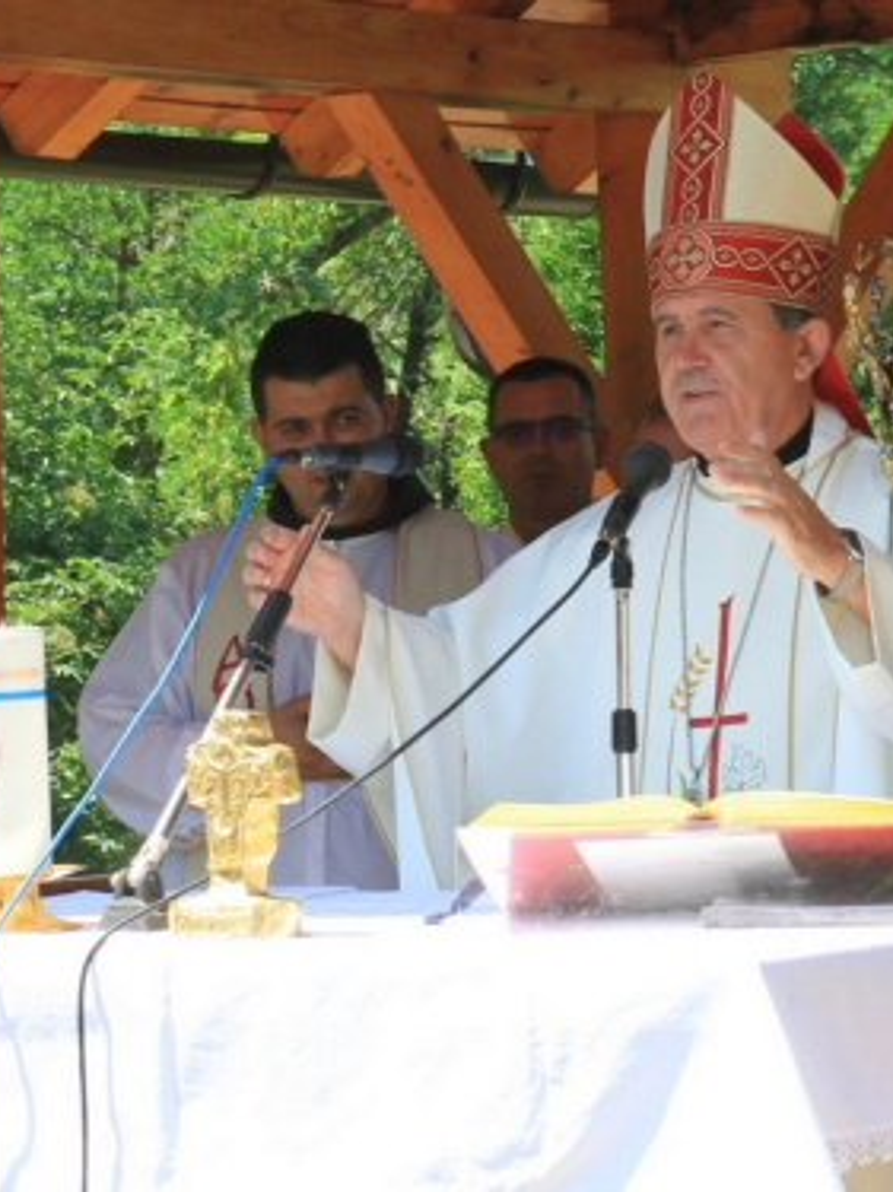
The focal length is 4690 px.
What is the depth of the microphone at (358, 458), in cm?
547.1
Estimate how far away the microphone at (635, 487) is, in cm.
568.7
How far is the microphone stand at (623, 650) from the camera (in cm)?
564.5
